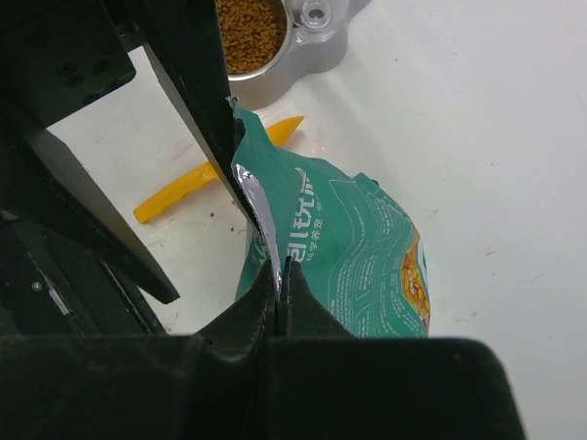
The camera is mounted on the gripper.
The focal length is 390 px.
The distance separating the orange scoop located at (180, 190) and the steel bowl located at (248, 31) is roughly 8 inches.
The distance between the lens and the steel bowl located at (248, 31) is 18 inches.
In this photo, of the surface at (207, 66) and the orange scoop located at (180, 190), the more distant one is the orange scoop located at (180, 190).
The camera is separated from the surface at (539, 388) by 18 inches.
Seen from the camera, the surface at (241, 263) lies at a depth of 19 inches.
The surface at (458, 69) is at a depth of 19 inches.
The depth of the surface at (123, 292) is 19 inches.
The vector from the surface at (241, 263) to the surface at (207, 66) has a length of 15 inches.
